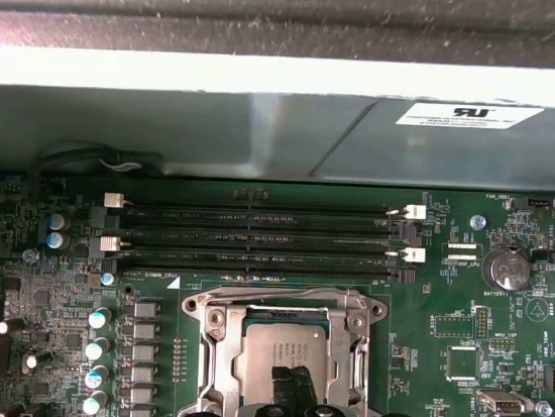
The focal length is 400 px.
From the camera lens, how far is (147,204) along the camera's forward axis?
0.650ft

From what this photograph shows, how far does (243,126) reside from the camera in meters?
0.13

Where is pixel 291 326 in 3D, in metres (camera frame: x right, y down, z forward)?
(0.006, 0.057, 0.192)

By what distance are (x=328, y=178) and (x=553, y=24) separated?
0.13 m

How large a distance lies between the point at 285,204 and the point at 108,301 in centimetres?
10.1

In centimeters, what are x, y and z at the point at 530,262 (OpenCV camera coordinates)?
(13.3, 2.8, 21.3)

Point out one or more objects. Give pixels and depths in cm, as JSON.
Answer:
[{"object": "silver cpu cover", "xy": [217, 350], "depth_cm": 19.0}, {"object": "silver-topped cpu", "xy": [272, 350], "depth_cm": 19.0}]

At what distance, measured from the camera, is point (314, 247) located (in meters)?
0.20

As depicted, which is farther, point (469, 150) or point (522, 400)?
point (522, 400)

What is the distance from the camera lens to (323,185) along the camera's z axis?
0.20 meters

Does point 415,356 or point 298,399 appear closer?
point 298,399

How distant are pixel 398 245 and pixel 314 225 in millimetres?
43

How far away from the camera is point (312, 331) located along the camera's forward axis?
192mm

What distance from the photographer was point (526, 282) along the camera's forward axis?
205mm

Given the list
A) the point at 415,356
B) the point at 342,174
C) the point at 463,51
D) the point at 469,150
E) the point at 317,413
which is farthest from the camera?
the point at 415,356

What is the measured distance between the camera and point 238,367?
0.625 ft

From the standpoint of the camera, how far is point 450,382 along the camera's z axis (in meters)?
0.20

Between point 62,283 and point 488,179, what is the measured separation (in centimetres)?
21.1
